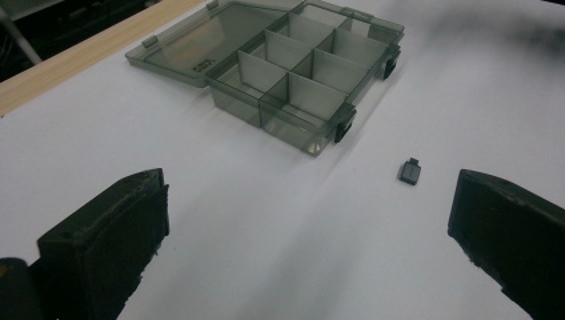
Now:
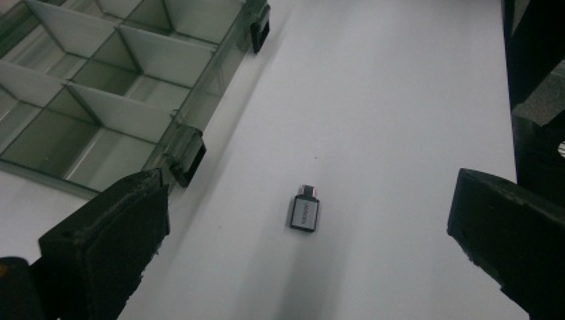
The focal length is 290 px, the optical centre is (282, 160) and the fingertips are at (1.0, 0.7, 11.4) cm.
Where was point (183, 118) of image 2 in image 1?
[350, 100]
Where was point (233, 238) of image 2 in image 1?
[362, 176]
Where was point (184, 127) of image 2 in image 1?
[350, 106]
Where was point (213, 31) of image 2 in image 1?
[365, 60]
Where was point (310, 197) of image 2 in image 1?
[415, 164]
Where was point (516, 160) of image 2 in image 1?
out of view
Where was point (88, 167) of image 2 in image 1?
[277, 125]
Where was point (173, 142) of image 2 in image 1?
[344, 111]
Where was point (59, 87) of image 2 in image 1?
[280, 74]
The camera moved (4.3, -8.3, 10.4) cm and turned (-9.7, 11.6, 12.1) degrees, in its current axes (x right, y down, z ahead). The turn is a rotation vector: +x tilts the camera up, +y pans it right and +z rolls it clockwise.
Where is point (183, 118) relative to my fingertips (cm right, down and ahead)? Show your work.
Same point in image 1: (350, 100)
Lens distortion: small
Corrected for the turn = (350, 100) rotated by (9.7, -11.6, -12.1) degrees = (273, 41)
Disparity in x = 273 − 183 = 90 px
Pixels from centre = 273 − 282 = -9 px
Depth = (focal length × move right − pixels from centre × move ahead) / disparity = (290 × 4.3 − (-9) × 10.4) / 90 = (1247 − (-93.6)) / 90 = 1340.6 / 90 = 14.9 cm
Right of the camera = (x − centre x) × depth / focal length = (183 − 282) × 14.9 / 290 = -5.1 cm
Down from the camera = (y − centre y) × depth / focal length = (118 − 160) × 14.9 / 290 = -2.2 cm
Offset = (right, down, depth) − fingertips = (-5.1, -2.2, 14.9) − (1.0, 0.7, 11.4) = (-6.1, -2.9, 3.5) cm
Between the fingers? no
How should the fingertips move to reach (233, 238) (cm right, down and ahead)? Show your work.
Same point in image 1: (362, 176)
Lens distortion: small
Corrected for the turn = (362, 176) rotated by (9.7, -11.6, -12.1) degrees = (298, 117)
Disparity in y = 117 − 238 = -121 px
Pixels from centre = 117 − 160 = -43 px
Depth = (focal length × move down − pixels from centre × move ahead) / disparity = (290 × (-8.3) − (-43) × 10.4) / (-121) = (-2407 − (-447.2)) / (-121) = -1959.8 / (-121) = 16.2 cm
Right of the camera = (x − centre x) × depth / focal length = (233 − 282) × 16.2 / 290 = -2.7 cm
Down from the camera = (y − centre y) × depth / focal length = (238 − 160) × 16.2 / 290 = 4.4 cm
Offset = (right, down, depth) − fingertips = (-2.7, 4.4, 16.2) − (1.0, 0.7, 11.4) = (-3.7, 3.7, 4.8) cm
Between the fingers? no
